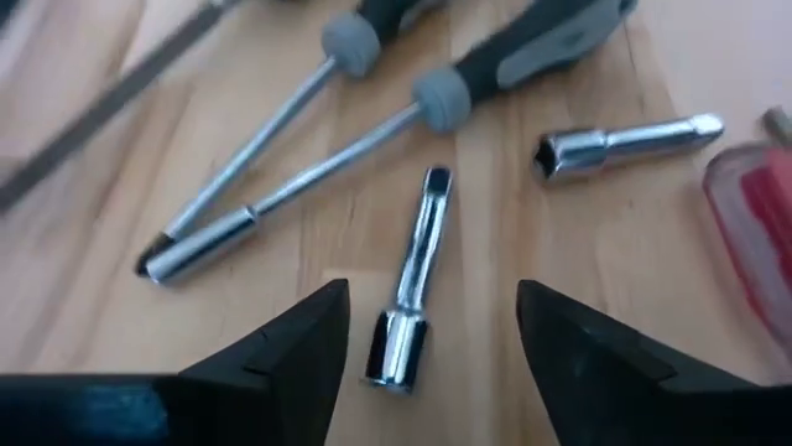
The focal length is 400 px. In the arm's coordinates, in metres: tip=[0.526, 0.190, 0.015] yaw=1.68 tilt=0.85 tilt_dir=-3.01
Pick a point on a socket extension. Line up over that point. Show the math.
Socket extension: pixel (411, 284)
Going straight down, the gripper lands at: (434, 306)
Error right in the picture ≈ -0.007 m
Error up in the picture ≈ 0.003 m
Picture right, in the arm's axes = (cos(yaw), sin(yaw)) = (cos(1.68), sin(1.68)) = (-0.109, 0.994)
Picture up, in the arm's axes = (-sin(yaw), cos(yaw)) = (-0.994, -0.109)
Move = error right × picture right + error up × picture up = -0.007 × (-0.109, 0.994) + 0.003 × (-0.994, -0.109) = (-0.002, -0.007) m
Target = tip + move = (0.526, 0.190) + (-0.002, -0.007) = (0.524, 0.183) m
Distance to move = √((-0.002)² + (-0.007)²) = 0.007 m
Lined up before moving (within 0.02 m)? 0.007 < 0.02, so yes
